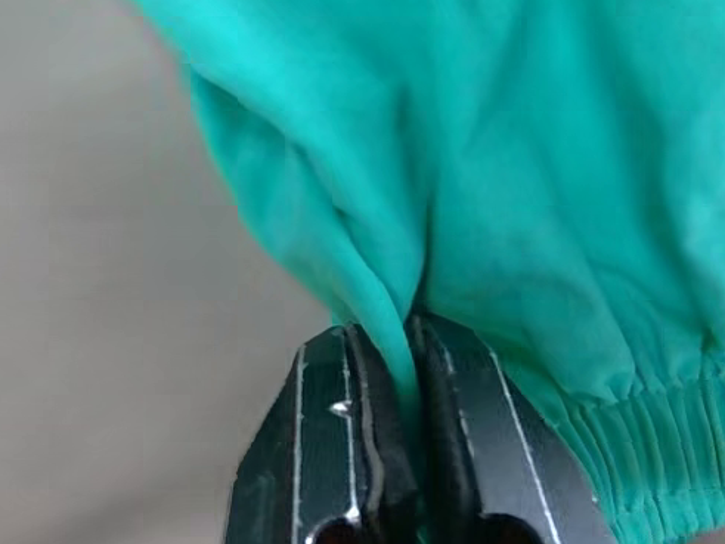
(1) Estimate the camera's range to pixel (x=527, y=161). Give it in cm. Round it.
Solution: 9 centimetres.
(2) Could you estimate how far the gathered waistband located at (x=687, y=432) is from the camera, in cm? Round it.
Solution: 10 centimetres.
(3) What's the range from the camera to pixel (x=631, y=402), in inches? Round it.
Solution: 4 inches.
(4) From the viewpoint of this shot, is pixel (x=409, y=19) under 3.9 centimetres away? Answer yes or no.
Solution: No.
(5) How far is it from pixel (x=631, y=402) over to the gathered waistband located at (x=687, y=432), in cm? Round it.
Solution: 1 centimetre.
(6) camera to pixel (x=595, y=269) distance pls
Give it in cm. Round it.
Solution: 9 centimetres.
